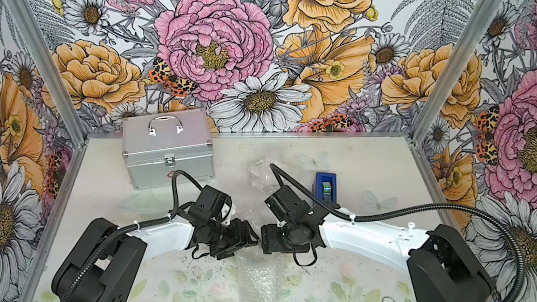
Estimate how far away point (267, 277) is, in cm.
83.7
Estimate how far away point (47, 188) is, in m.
1.070
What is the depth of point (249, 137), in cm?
126.5
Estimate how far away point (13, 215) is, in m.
0.904
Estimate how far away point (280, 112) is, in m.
1.209
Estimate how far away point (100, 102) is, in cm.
117.0
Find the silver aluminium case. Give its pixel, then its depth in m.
(154, 147), 0.998 m
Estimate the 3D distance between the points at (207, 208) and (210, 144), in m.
0.281
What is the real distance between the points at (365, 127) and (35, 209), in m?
1.097
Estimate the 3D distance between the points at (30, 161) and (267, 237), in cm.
68.7
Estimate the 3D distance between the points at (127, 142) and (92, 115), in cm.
29.7
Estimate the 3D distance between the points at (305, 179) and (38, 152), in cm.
80.7
